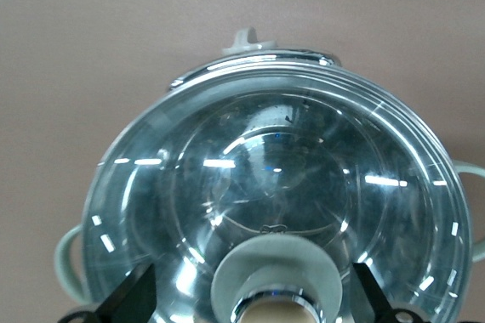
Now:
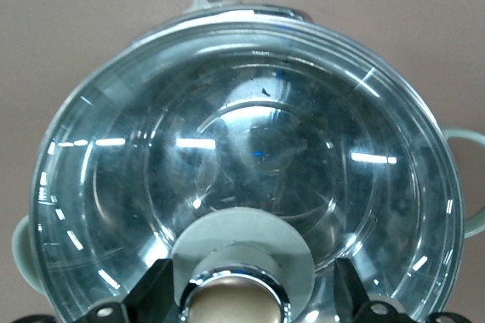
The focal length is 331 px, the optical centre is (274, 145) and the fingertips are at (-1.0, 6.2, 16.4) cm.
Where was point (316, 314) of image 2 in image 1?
[340, 321]
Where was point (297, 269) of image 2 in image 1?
[326, 286]
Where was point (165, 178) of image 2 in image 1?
[192, 192]
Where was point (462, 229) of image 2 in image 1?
[470, 255]
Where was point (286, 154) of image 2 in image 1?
[303, 175]
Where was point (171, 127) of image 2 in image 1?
[200, 149]
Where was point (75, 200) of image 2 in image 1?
[120, 215]
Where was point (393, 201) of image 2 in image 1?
[402, 222]
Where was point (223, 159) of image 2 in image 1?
[244, 179]
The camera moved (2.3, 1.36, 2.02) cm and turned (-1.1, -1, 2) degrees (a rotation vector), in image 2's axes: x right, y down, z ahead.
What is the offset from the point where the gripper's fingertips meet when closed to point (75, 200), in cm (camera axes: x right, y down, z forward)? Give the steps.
Same point in image 1: (120, 215)
Lens distortion: small
Without the rotation = (120, 215) rotated by (1.1, 1, -2) degrees = (130, 213)
Parallax in x = 130 - 75 = 55 px
Pixels from centre = 130 - 274 = -144 px
Depth = (focal length · move right - pixels from centre · move ahead) / parallax = (331 · 2.3 - (-144) · 2.02) / 55 = (761.3 - (-290.88)) / 55 = 1052.18 / 55 = 19.1 cm
Right of the camera = (x - centre x) · depth / focal length = (75 - 274) · 19.1 / 331 = -11.5 cm
Down from the camera = (y - centre y) · depth / focal length = (200 - 145) · 19.1 / 331 = 3.2 cm
From the fingertips = (right, down, depth) - fingertips = (-11.5, 3.2, 19.1) - (-1.0, 6.2, 16.4) = (-10.5, -3.0, 2.7) cm
Is that point where the fingertips would close? no
